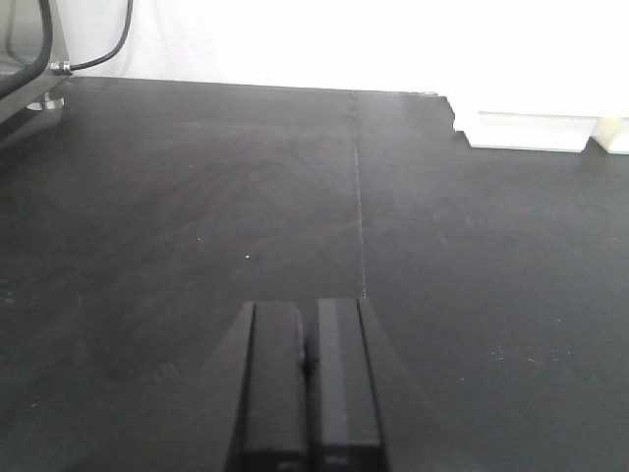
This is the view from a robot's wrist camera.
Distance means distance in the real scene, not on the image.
| the spot at (282, 453) ↔ the spot at (89, 431) distance | 233 millimeters |
| the spot at (226, 328) depth | 326 millimeters |
| the spot at (89, 431) distance from lens | 261 millimeters |
| farther target (the spot at (282, 453), the spot at (463, 142)) | The spot at (463, 142) |
| the spot at (179, 356) depth (from camera) | 305 millimeters |
